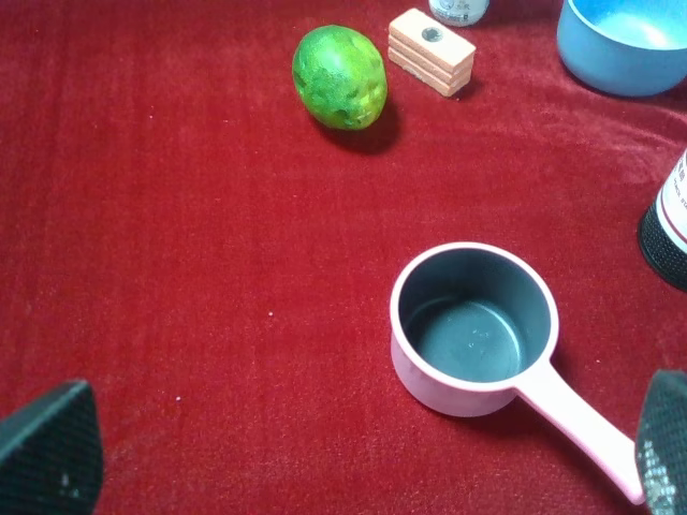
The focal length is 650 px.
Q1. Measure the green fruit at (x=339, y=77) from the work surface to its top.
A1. Approximately 6.2 centimetres.

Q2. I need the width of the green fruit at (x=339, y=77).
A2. Approximately 6.5 centimetres.

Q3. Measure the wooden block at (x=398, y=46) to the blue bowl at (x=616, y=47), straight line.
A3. Approximately 15.7 centimetres.

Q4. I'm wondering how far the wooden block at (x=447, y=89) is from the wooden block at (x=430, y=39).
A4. Approximately 3.9 centimetres.

